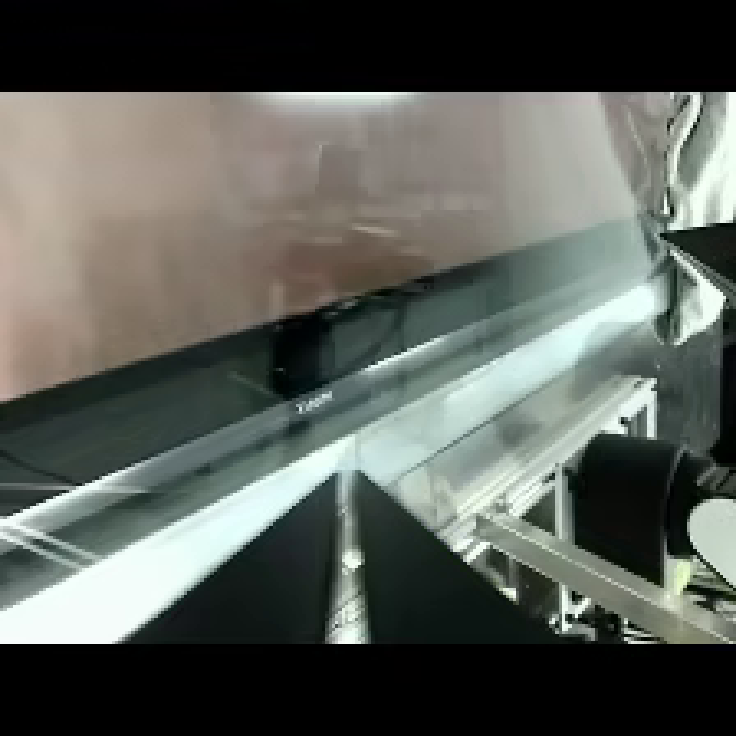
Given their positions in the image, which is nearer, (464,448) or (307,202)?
(307,202)

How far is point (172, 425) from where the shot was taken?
1.080 feet

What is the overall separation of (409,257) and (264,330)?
12.3 centimetres

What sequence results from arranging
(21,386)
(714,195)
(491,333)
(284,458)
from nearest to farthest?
1. (21,386)
2. (284,458)
3. (491,333)
4. (714,195)

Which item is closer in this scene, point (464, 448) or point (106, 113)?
point (106, 113)

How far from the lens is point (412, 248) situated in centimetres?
45.1

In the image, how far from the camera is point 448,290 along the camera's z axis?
491mm

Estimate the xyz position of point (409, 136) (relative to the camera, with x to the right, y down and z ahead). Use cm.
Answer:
(3.6, -13.4, 43.1)

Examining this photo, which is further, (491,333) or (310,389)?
(491,333)

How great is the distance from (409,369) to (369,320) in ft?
0.17

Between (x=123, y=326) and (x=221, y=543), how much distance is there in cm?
11.3

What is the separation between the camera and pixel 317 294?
1.286ft

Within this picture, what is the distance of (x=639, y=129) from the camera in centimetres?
72.4

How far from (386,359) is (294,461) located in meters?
0.09

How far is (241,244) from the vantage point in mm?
344

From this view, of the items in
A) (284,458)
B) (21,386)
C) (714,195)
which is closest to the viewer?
(21,386)

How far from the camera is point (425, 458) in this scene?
1.603 ft

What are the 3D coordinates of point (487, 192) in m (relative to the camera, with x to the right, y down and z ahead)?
(0.094, -0.122, 0.511)

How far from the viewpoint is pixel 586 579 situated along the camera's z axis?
1.464 ft

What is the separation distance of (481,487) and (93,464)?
31.6cm

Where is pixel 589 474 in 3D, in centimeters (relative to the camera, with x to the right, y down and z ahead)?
(19.8, 7.6, 63.3)

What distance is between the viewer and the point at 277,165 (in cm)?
35.4

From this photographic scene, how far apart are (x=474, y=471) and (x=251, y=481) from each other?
21.9cm
